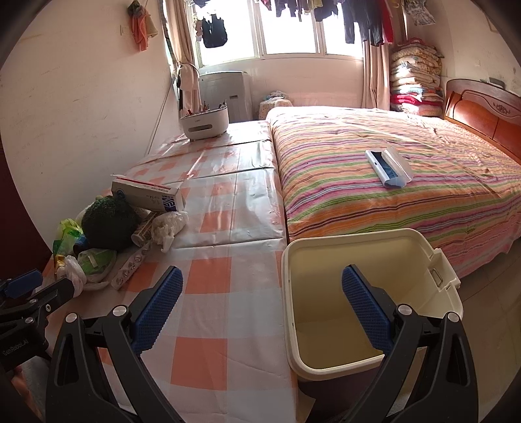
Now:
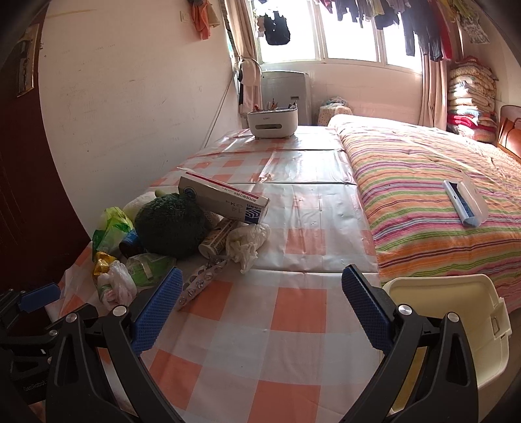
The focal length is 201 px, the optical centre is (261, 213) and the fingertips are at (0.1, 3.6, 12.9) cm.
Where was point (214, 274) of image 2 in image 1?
[142, 256]
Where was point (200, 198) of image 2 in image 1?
[128, 197]
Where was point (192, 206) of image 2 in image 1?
[123, 204]
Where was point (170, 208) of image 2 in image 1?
[104, 207]
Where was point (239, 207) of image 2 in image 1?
[157, 199]
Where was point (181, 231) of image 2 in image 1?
[114, 225]
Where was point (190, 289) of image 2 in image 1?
[124, 270]
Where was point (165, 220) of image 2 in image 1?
[102, 217]
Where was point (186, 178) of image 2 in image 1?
[116, 182]
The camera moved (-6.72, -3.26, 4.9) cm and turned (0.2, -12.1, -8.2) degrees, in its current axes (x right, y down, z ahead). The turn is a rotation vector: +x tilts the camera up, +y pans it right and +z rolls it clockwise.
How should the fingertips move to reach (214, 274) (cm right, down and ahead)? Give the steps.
Same point in image 1: (142, 256)
Lens distortion: large, but it mostly cancels out here
Corrected for the turn = (142, 256) rotated by (-0.2, 12.1, 8.2) degrees = (189, 240)
Parallax in y = 240 − 274 = -34 px
Pixels from centre = 240 − 213 = 27 px
Depth = (focal length × move down − pixels from centre × move ahead) ÷ parallax = (201 × (-3.26) − 27 × 4.9) ÷ (-34) = (-655.26 − 132.3) ÷ (-34) = -787.56 ÷ (-34) = 23.2 cm
Right of the camera ≈ -5.6 cm
Down from the camera ≈ 7.3 cm
Offset = (right, down, depth) − fingertips = (-5.6, 7.3, 23.2) − (0.1, 3.6, 12.9) = (-5.7, 3.7, 10.3) cm
Between the fingers? no
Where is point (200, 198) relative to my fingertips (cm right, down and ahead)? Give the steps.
Same point in image 1: (128, 197)
Lens distortion: too large to triangulate
Estimated depth ≈ 27.4 cm
Right of the camera ≈ -8.6 cm
Down from the camera ≈ -2.2 cm
Offset = (right, down, depth) − fingertips = (-8.6, -2.2, 27.4) − (0.1, 3.6, 12.9) = (-8.7, -5.8, 14.5) cm
Between the fingers? no
